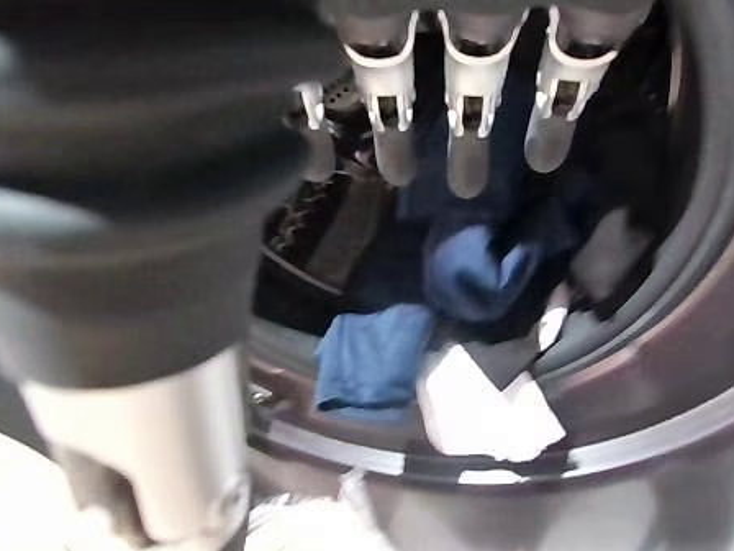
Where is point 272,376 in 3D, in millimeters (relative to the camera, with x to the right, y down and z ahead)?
(-69, 75, 387)

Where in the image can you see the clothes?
(448, 309)

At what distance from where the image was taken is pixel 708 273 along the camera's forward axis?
26.1cm

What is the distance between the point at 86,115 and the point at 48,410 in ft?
0.136

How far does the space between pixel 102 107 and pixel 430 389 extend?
0.304 metres

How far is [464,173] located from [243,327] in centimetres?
13.7

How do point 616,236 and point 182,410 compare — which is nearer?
point 182,410

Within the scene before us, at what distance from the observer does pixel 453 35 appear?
138 millimetres

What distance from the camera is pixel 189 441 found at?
74mm

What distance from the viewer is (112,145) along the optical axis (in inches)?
2.07

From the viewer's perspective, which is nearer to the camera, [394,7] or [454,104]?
[394,7]

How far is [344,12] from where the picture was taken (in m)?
0.071

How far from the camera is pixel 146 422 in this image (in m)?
0.070

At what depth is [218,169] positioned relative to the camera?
60mm

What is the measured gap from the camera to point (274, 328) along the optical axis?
0.381 meters

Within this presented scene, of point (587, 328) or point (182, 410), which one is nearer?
point (182, 410)

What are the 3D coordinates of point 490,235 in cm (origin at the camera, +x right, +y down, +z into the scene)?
(7.2, -2.3, 29.5)

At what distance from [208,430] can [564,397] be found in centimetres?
30.4
